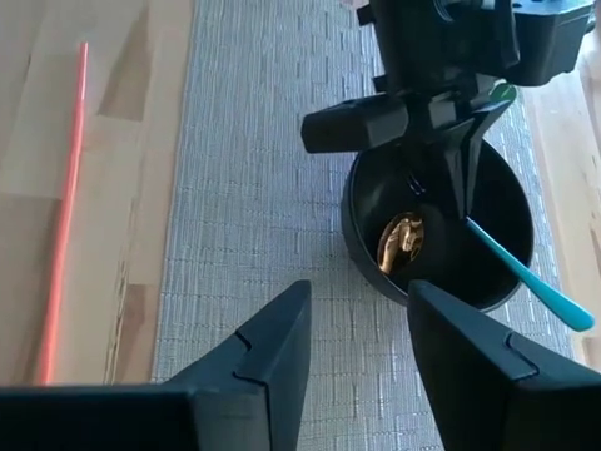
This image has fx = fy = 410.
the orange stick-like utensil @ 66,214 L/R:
left
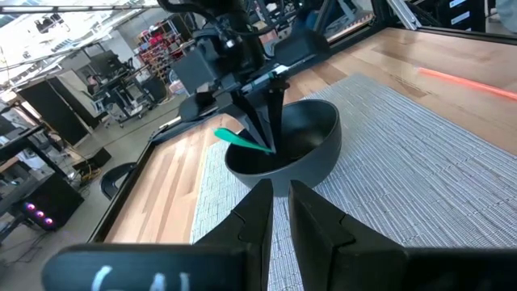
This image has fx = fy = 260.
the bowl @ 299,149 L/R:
right
